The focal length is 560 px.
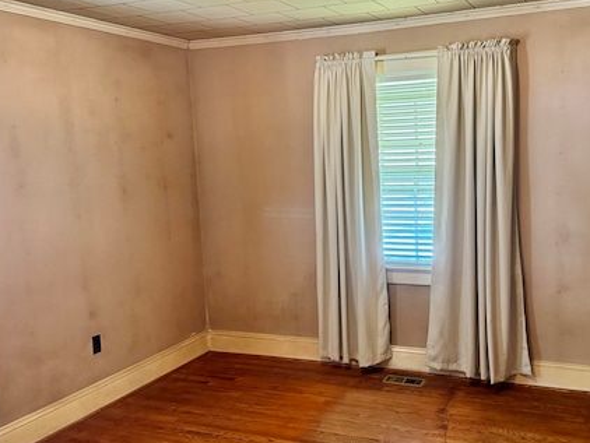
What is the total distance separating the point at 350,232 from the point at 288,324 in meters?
0.97

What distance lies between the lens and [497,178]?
344cm

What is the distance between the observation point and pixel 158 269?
13.8 ft

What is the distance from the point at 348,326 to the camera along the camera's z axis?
4.06 meters

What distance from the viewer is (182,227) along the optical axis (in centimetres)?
443

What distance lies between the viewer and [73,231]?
355cm

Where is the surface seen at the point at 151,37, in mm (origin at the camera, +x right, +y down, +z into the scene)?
(-999, -1299, 4097)

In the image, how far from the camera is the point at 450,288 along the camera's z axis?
3.73 m

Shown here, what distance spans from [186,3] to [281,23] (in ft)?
2.47

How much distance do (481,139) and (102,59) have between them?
97.0 inches

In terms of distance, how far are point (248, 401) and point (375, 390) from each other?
2.78 ft

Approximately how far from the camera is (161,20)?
3680 mm

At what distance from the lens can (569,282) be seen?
3.43m

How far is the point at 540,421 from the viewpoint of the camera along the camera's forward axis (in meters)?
3.13

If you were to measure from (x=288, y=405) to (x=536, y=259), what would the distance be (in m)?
1.85

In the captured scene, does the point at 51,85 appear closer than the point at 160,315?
Yes

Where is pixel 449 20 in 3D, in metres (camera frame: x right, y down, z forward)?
(1.00, -1.31, 3.59)

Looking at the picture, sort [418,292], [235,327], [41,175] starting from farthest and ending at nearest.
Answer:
[235,327], [418,292], [41,175]

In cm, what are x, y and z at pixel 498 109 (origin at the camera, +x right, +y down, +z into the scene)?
(126, -69, 339)

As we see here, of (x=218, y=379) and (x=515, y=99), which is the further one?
(x=218, y=379)

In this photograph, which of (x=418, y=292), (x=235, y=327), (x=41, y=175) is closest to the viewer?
(x=41, y=175)

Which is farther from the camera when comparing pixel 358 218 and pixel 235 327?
pixel 235 327

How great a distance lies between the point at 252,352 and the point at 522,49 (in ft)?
9.85
